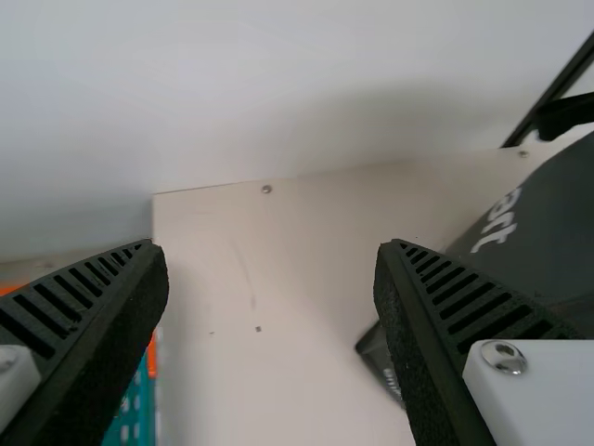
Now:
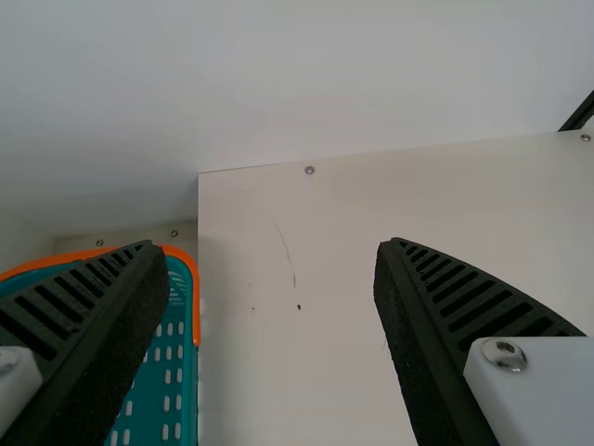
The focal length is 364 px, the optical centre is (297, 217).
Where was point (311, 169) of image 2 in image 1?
[268, 188]
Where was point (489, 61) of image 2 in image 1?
[435, 86]
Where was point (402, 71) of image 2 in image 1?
[354, 94]
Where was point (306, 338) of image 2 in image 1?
[267, 361]
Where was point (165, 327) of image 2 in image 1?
hidden
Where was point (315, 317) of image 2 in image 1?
[275, 339]
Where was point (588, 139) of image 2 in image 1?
[527, 156]
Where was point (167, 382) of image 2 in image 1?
[123, 416]
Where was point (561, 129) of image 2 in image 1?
[502, 146]
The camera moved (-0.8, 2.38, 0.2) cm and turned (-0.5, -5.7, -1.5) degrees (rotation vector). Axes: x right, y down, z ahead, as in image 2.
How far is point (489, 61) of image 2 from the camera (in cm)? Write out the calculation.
Same point in image 1: (435, 86)
Lens distortion: small
Without the rotation = (435, 86) rotated by (0.5, 5.7, 1.5) degrees = (482, 81)
Shift in y = 81 - 61 = 20 px
Pixels from centre = 81 - 217 = -136 px
Depth = (focal length × move down - pixels from centre × move ahead) / shift = (364 × 2.38 - (-136) × 0.2) / 20 = (866.32 - (-27.2)) / 20 = 893.52 / 20 = 44.7 cm
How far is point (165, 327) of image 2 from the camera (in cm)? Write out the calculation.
Same point in image 1: hidden, so can't triangulate
Depth ≈ 47.5 cm
